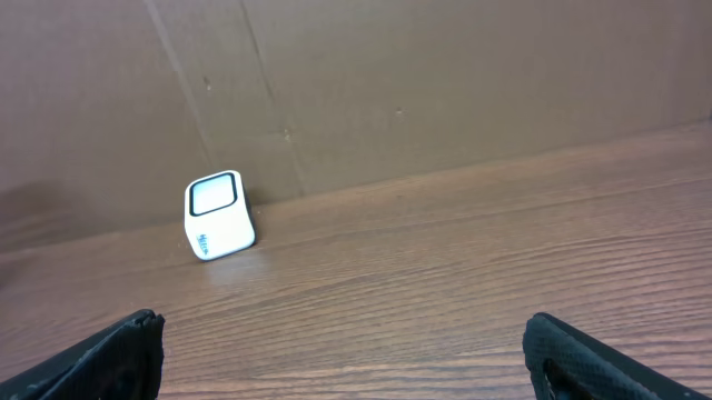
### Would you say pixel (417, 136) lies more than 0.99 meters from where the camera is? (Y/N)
N

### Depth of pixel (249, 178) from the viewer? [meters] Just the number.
0.655

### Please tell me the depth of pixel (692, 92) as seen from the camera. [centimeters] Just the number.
53.4

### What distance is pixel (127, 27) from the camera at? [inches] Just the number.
21.7

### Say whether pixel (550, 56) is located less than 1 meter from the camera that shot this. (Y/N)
Y

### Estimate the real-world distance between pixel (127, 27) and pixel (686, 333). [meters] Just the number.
0.753

